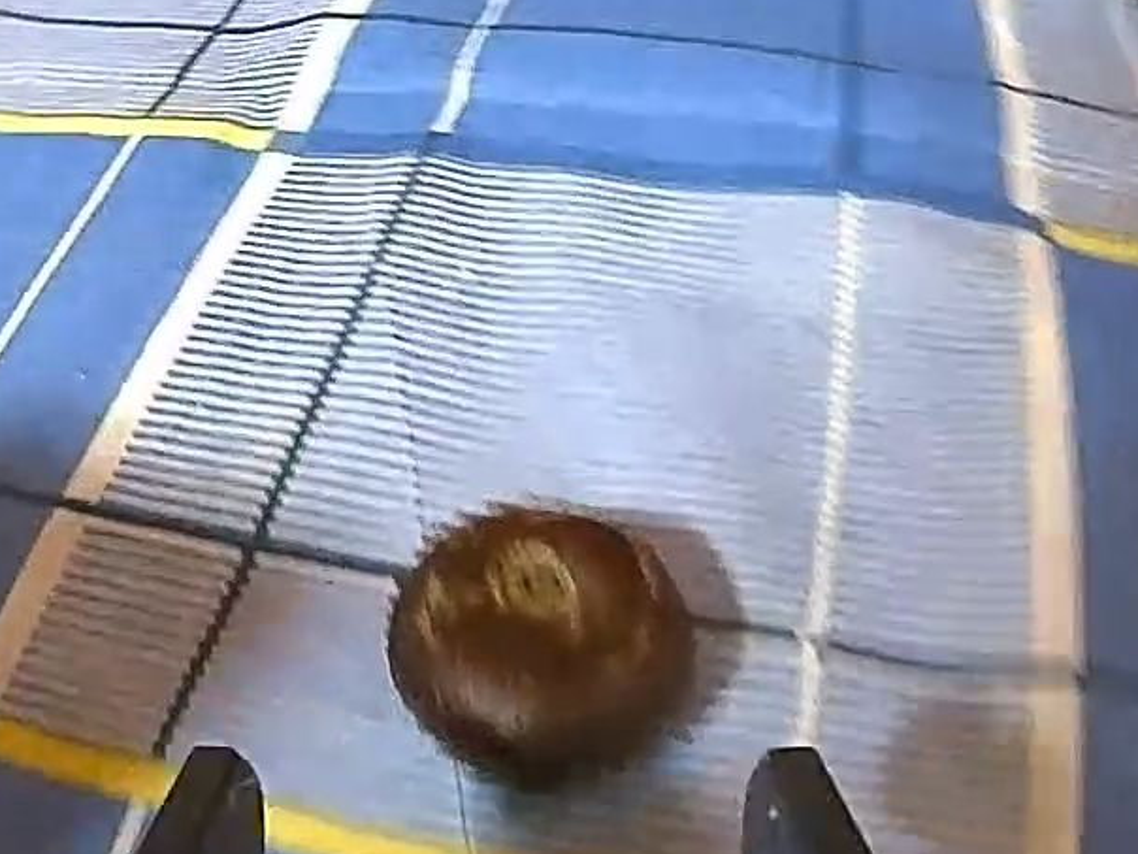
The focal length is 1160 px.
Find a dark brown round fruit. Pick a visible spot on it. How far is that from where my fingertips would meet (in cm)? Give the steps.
Where the fingertips would meet: at (511, 782), depth ~ 12.9 cm
Dark brown round fruit: at (541, 647), depth ~ 15.5 cm
Forward = object depth - fingertip depth = 15.5 - 12.9 = 2.6 cm
Right of the fingertips ~ 0.4 cm
Down from the fingertips ~ -1.2 cm
Straight-line distance = sqrt(forward**2 + right**2 + down**2) = sqrt(2.6**2 + 0.4**2 + (-1.2)**2) = 2.9 cm
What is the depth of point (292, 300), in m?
0.231
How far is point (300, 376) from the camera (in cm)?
21.8
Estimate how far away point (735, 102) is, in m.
0.254
